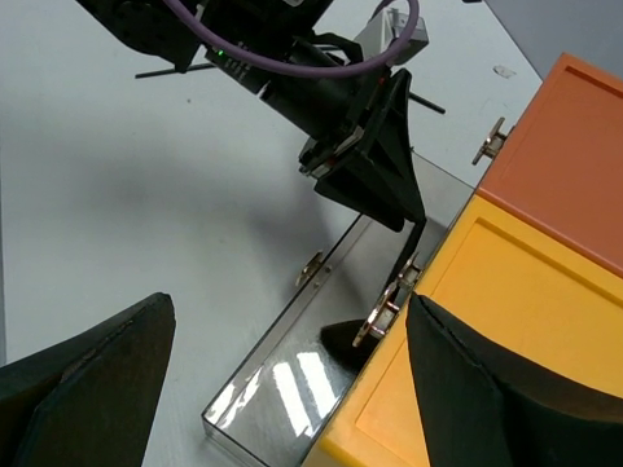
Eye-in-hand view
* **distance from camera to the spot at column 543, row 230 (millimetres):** 280
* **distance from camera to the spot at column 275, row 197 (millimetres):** 552
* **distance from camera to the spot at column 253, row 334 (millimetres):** 468
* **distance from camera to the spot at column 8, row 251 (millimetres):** 477
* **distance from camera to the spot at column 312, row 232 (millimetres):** 535
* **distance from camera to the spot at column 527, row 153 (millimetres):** 309
